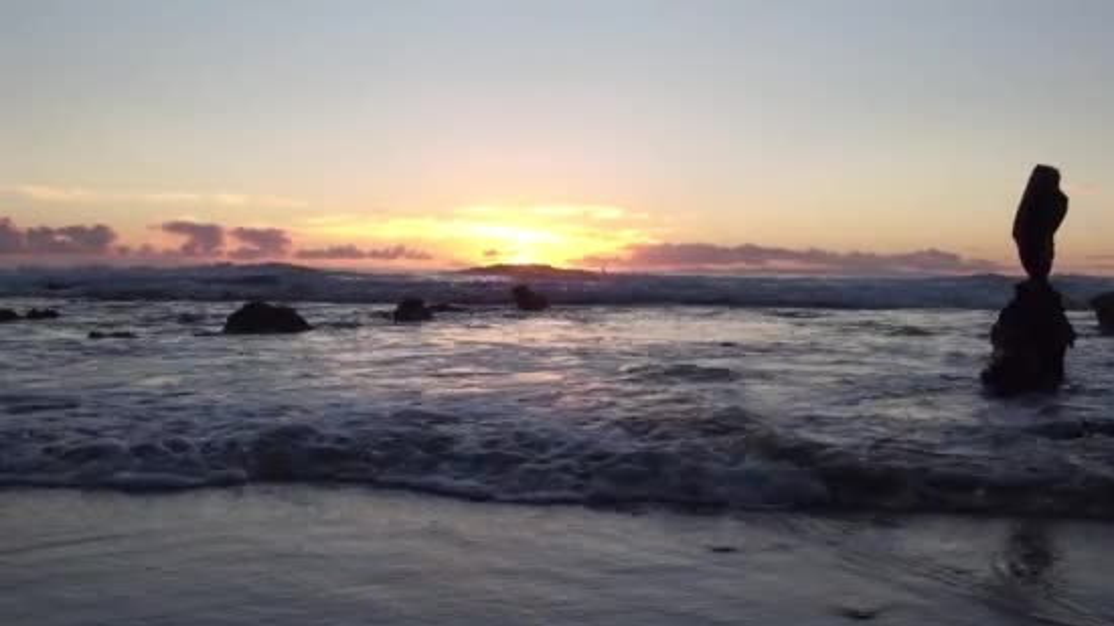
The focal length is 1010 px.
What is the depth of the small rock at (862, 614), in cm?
449.2
